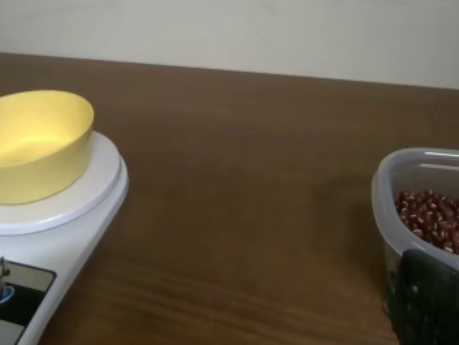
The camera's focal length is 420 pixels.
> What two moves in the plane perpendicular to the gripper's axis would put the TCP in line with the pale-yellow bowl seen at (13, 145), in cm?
left by 17.1cm, then down by 11.6cm
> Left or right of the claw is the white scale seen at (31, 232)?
left
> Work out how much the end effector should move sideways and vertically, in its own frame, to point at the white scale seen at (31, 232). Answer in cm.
left by 12.4cm, then down by 14.0cm
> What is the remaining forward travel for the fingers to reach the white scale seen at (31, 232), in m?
roughly 0.176m
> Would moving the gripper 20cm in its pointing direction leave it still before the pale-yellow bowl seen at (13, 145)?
yes
